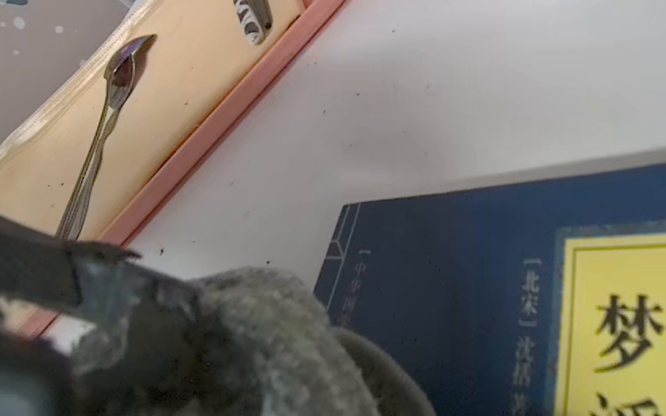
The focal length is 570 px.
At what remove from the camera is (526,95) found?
15.9 centimetres

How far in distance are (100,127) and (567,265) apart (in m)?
0.365

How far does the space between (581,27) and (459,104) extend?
0.140 feet

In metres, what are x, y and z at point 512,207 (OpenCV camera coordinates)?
(0.042, 0.000, 0.130)

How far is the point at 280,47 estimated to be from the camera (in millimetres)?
282

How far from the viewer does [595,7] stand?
0.516ft

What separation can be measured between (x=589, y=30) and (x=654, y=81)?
3.1 cm

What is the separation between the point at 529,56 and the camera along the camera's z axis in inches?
6.56

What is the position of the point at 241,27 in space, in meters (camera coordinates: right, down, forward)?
(-0.053, -0.100, 0.333)

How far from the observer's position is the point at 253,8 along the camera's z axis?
329mm

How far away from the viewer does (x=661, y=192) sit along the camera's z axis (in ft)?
0.347

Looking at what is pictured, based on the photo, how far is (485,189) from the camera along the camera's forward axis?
5.47 inches

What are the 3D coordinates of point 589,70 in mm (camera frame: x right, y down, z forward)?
(70, -35, 147)

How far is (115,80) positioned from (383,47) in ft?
0.859

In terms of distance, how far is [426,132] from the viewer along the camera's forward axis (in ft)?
0.603

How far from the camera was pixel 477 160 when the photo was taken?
15.9cm
